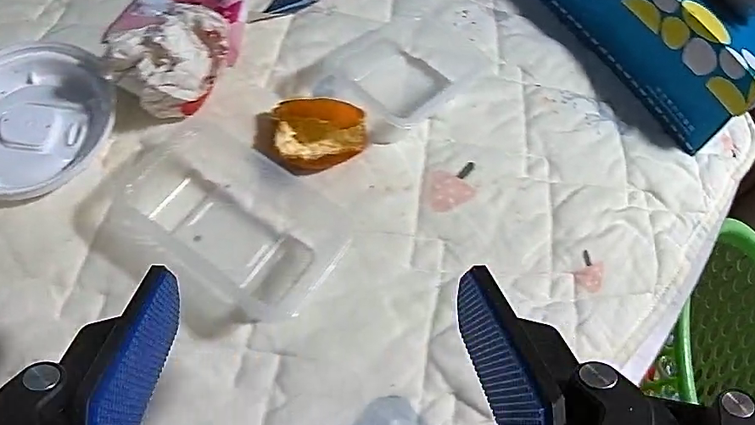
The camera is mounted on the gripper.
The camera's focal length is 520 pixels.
Input: Would denying that the white round lid is to the right of the orange peel be a mistake?
A: yes
B: no
Output: B
Input: If the orange peel and the white round lid swapped places, would the orange peel end up farther right in the picture?
A: yes
B: no
Output: B
Input: Placing a thin print of this photo face down on a lightbox and looking down through the paper, which side would the crumpled paper ball appear on: left or right?
A: right
B: left
Output: A
Input: If this photo were turned upside down, which would then appear lower in it: the orange peel or the crumpled paper ball?
A: the crumpled paper ball
B: the orange peel
Output: A
